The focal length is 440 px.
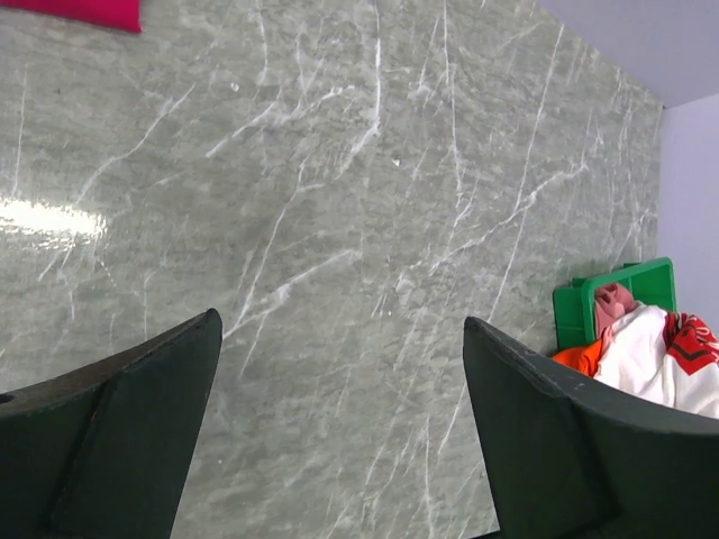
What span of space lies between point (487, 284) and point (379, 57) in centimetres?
28.7

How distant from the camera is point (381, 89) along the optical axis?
1.494 feet

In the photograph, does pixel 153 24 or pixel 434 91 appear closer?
pixel 153 24

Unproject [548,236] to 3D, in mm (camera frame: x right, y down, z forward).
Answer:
(266, -50, 610)

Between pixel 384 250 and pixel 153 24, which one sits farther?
pixel 384 250

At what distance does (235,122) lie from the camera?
370 millimetres

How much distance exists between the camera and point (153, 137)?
1.099ft

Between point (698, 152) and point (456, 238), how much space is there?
0.60 metres

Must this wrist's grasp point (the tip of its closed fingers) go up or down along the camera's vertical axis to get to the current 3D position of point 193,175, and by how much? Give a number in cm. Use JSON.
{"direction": "up", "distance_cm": 9.5}

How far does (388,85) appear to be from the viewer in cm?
46.0

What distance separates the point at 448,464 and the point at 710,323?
1.842ft

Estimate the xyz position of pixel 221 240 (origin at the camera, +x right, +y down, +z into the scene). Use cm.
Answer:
(-11.2, -2.6, 36.3)

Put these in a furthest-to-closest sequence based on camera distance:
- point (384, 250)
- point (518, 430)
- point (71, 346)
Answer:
point (384, 250) > point (71, 346) > point (518, 430)

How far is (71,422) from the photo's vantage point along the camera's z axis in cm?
7.3

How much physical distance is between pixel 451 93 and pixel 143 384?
19.64 inches

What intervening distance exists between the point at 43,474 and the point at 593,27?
80.3 cm

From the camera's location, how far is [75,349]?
306mm

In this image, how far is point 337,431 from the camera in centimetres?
42.1

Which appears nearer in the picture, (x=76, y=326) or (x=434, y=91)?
(x=76, y=326)

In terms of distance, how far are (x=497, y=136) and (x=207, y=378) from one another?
51.4 centimetres

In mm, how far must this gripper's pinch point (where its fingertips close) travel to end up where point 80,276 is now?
248

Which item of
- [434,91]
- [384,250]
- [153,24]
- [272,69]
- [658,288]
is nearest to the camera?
[153,24]

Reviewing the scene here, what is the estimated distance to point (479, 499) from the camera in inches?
20.73

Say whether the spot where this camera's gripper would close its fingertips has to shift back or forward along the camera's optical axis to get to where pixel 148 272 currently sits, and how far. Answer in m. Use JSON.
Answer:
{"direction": "forward", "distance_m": 0.183}

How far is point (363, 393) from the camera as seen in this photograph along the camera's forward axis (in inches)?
17.23

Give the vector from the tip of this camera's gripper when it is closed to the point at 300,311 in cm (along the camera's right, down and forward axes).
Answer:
(-4.6, 1.8, 25.2)

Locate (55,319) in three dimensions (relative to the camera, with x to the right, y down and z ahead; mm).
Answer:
(-208, 32, 300)
